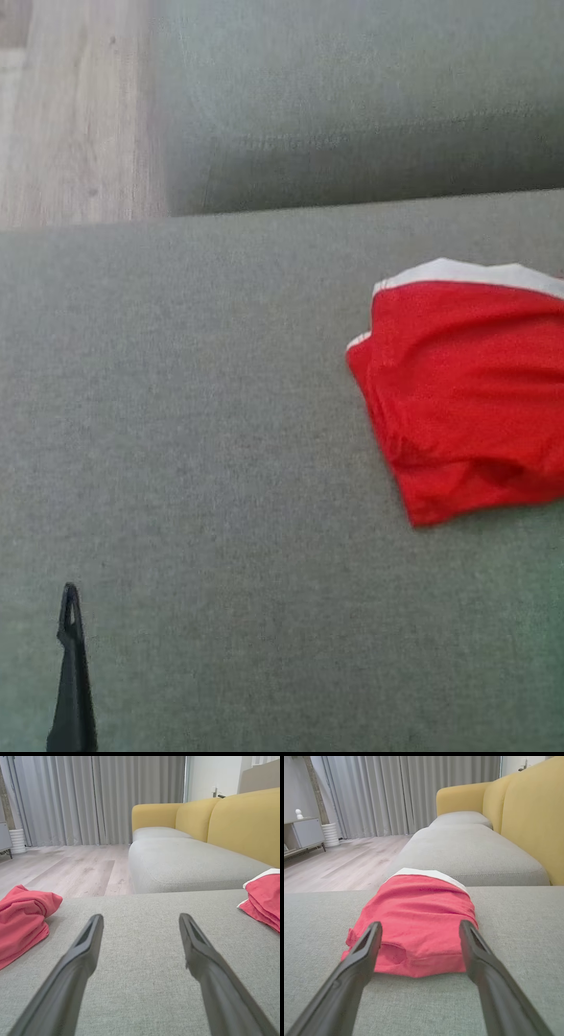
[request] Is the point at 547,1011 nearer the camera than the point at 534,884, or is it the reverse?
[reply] point at 547,1011
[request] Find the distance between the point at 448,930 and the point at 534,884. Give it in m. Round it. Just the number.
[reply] 0.51
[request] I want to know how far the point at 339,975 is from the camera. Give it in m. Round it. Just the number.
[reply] 0.07
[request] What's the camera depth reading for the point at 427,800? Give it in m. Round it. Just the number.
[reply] 3.44
